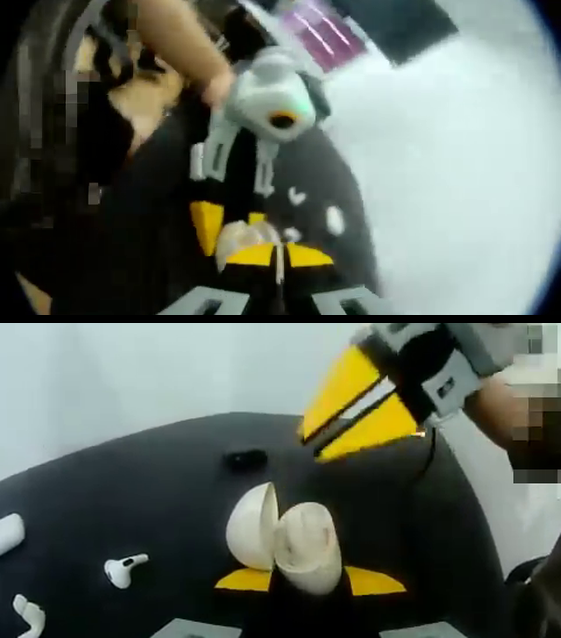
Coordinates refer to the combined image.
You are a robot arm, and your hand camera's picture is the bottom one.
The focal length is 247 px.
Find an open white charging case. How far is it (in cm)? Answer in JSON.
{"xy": [281, 541], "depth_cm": 9.5}
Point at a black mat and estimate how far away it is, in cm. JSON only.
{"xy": [107, 481], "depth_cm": 22.6}
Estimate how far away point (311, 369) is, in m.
0.69
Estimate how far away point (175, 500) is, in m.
0.20
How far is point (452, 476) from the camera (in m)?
0.26
